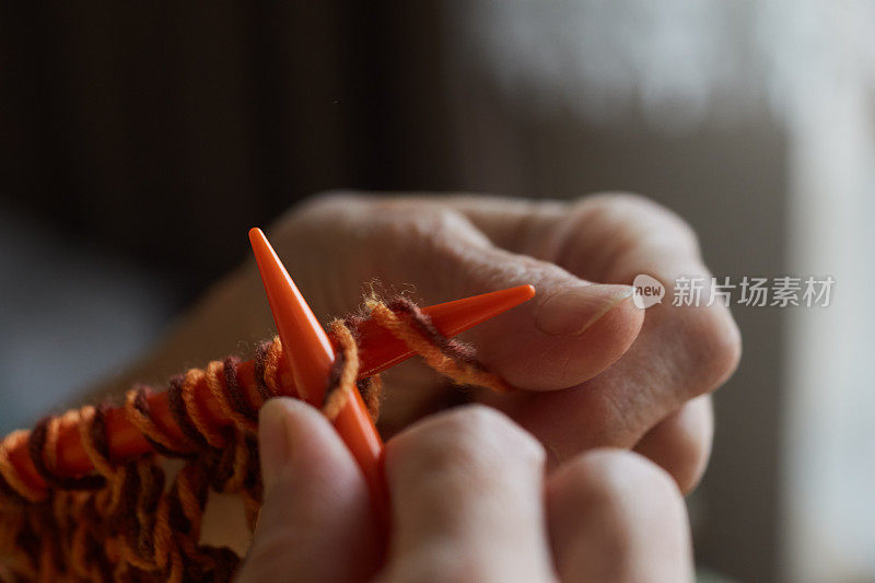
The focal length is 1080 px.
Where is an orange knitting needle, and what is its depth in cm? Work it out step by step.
Location: (317, 362)
Endpoints: (249, 231), (383, 511)
Span in the image = sqrt((383 - 249)^2 + (511 - 231)^2) = 310 px
Real span ≈ 4.8 cm
Depth = focal length * real span / span in the image = 1080 * 4.8 / 310 = 16.7 cm
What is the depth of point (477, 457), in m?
0.146
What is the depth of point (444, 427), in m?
0.151
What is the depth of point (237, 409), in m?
0.177
